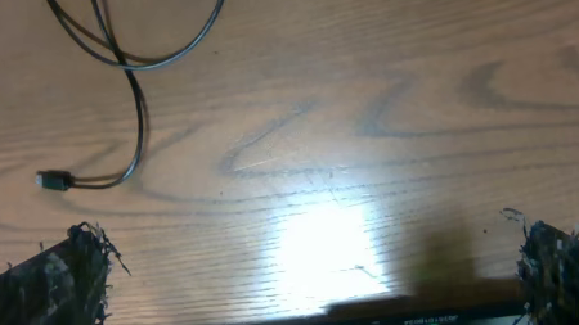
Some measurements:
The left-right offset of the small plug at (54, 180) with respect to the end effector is 10.0 in left.
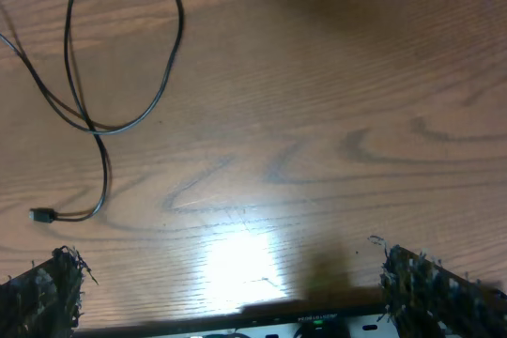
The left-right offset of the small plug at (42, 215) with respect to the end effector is 10.0 in left.
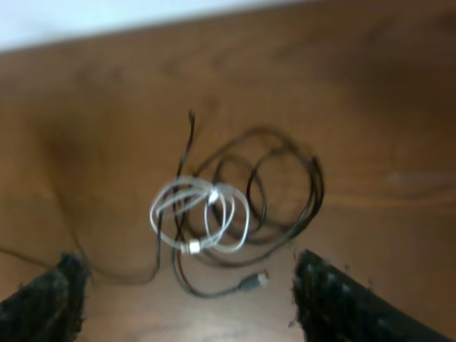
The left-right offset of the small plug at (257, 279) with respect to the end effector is 4.2 in right.
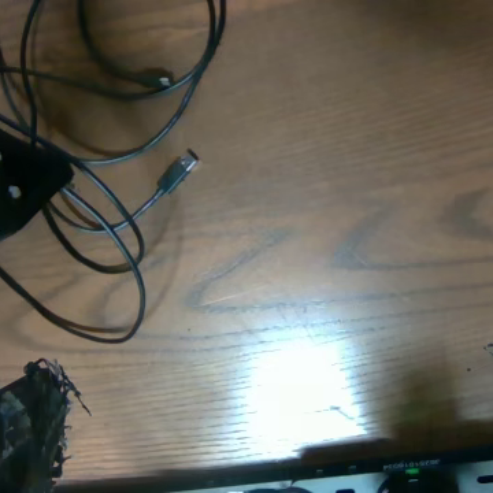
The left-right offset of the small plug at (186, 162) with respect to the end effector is 3.1 in left.
